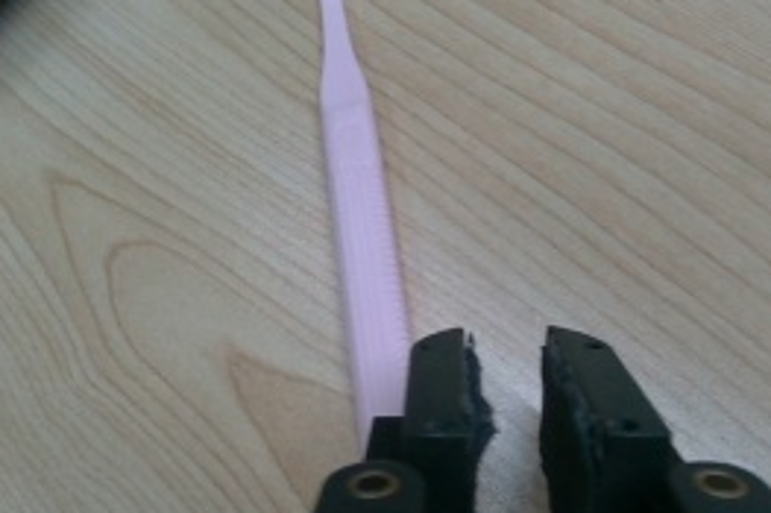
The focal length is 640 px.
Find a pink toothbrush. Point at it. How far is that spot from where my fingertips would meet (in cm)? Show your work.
Where the fingertips would meet: at (500, 382), depth ≈ 11.2 cm
Pink toothbrush: at (376, 309), depth ≈ 13.3 cm
Ahead = object depth − fingertip depth = 13.3 − 11.2 = 2.1 cm
Right of the fingertips ≈ -2.4 cm
Down from the fingertips ≈ -1.4 cm
Straight-line distance = √(ahead² + right² + down²) = √(2.1² + (-2.4)² + (-1.4)²) = 3.5 cm
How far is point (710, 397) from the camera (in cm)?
12.3
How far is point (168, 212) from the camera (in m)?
0.148
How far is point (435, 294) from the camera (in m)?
0.136
